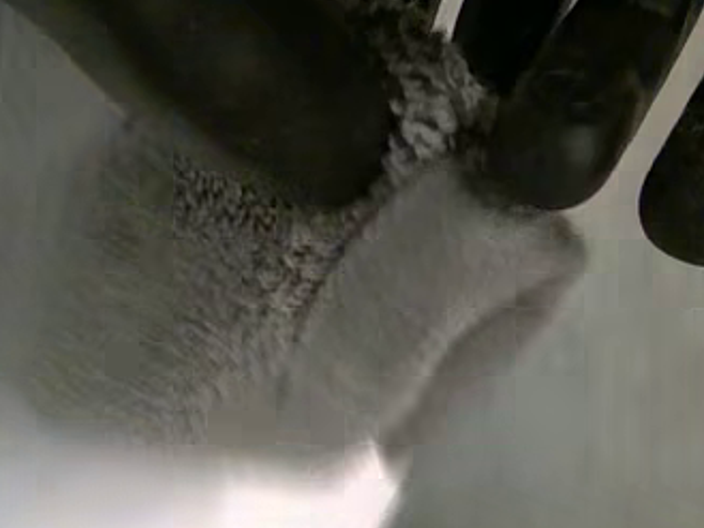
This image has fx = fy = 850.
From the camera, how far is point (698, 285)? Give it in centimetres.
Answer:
62.4
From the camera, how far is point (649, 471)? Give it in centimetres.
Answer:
73.3
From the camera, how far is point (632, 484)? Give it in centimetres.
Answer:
74.6
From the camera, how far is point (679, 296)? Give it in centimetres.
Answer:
63.3
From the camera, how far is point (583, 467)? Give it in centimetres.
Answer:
74.7
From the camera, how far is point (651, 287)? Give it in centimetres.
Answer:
63.9
